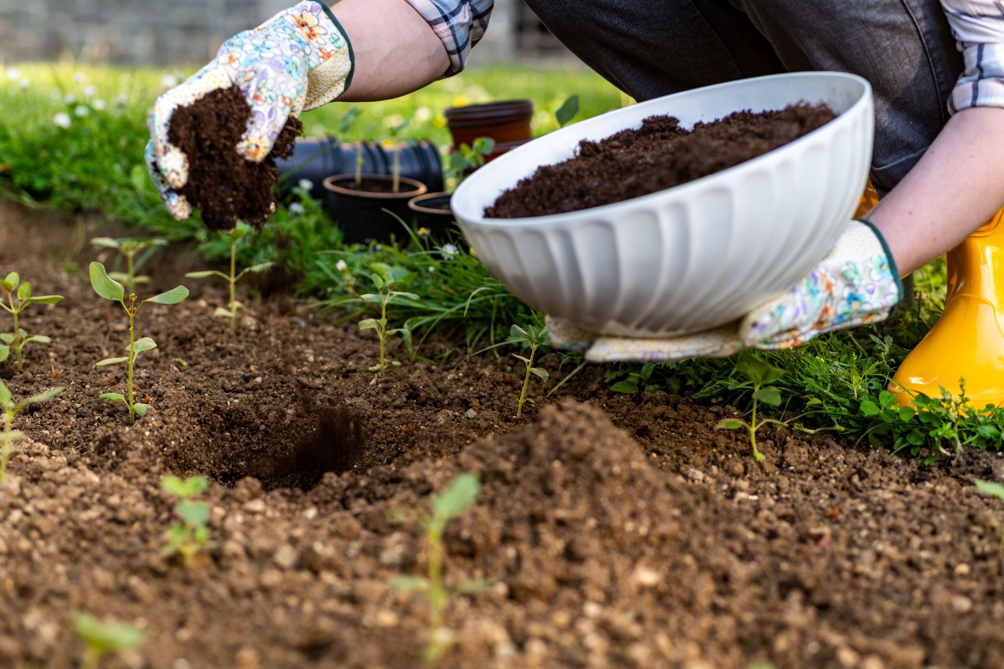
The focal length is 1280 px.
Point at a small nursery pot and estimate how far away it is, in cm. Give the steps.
Pixel: (369, 206)
Opposite edges: (327, 207), (424, 194)
Size in the image = √((424 − 327)² + (207 − 194)²) = 98 px
True size ≈ 10.3 cm
Distance from the camera = focal length × true size ÷ size in the image = 1280 × 10.3 ÷ 98 = 134.5 cm
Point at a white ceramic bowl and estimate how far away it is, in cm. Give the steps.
Pixel: (681, 222)
Opposite edges: (491, 271), (870, 157)
Size in the image = √((870 − 491)² + (271 − 157)²) = 396 px
True size ≈ 23.9 cm
Distance from the camera = focal length × true size ÷ size in the image = 1280 × 23.9 ÷ 396 = 77.3 cm
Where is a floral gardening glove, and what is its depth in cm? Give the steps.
Pixel: (780, 317)
Opposite edges: (554, 344), (898, 275)
Size in the image = √((898 − 554)² + (344 − 275)²) = 351 px
True size ≈ 22.9 cm
Distance from the camera = focal length × true size ÷ size in the image = 1280 × 22.9 ÷ 351 = 83.5 cm
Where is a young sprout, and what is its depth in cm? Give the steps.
Pixel: (435, 558)
Opposite edges: (426, 659), (457, 474)
Size in the image = √((457 − 426)² + (659 − 474)²) = 188 px
True size ≈ 10.3 cm
Distance from the camera = focal length × true size ÷ size in the image = 1280 × 10.3 ÷ 188 = 70.1 cm
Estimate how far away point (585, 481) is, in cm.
78.2
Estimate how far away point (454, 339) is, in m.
1.21
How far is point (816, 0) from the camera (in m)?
0.96
